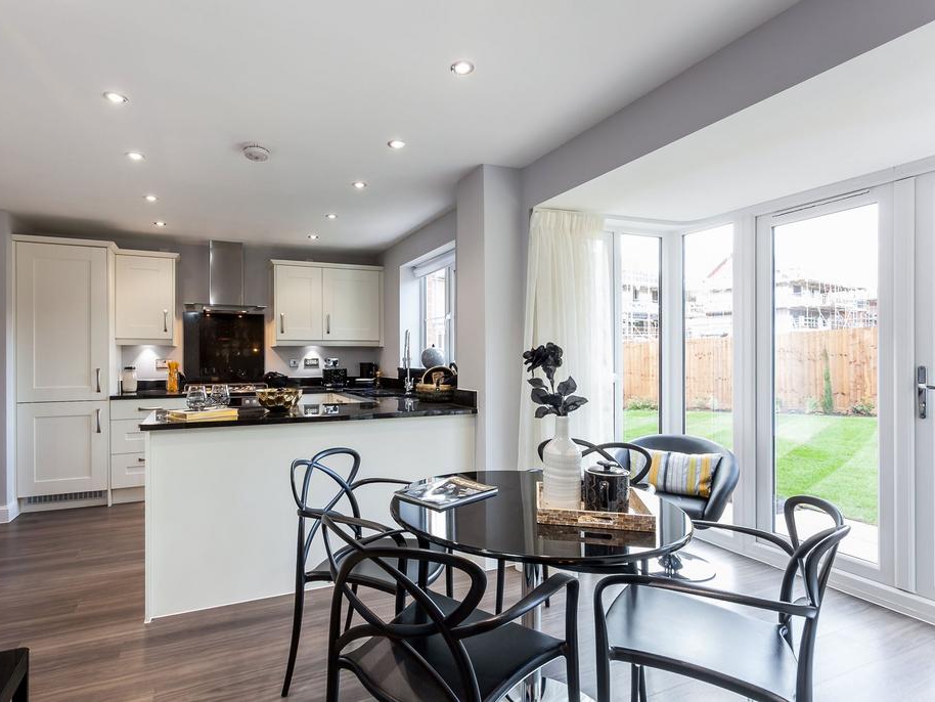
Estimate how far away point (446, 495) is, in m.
1.829
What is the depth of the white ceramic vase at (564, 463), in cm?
162.3
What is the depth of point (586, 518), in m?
1.494
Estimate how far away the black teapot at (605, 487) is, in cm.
156.9
